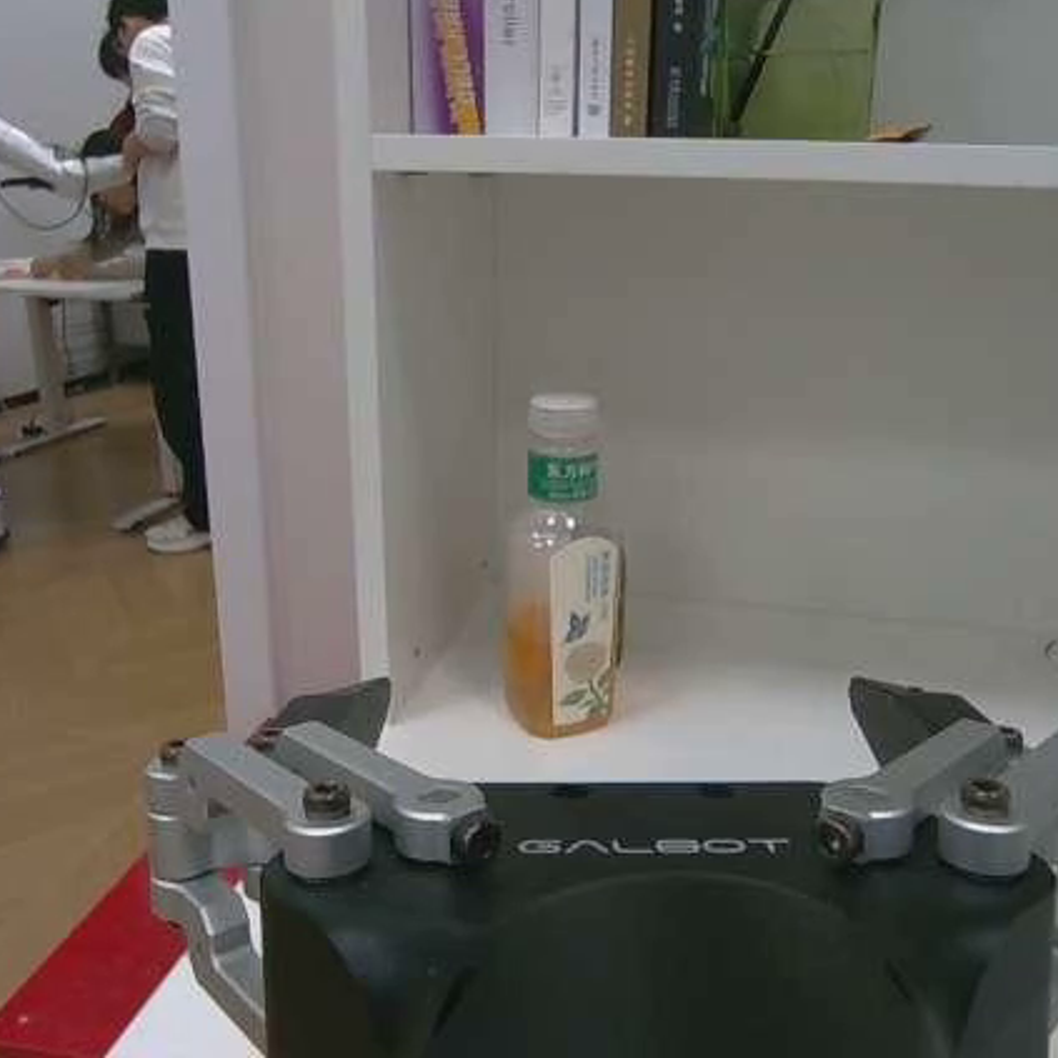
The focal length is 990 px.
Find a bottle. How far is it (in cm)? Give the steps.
Location: (564, 564)
Edges: (564, 393), (564, 736)
Size in the image = 736 - 393 = 343 px
Actual size ≈ 20.7 cm
Distance from the camera = focal length × actual size / size in the image = 990 × 20.7 / 343 = 59.7 cm
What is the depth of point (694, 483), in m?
0.77
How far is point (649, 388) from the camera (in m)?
0.76
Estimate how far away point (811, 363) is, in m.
0.73
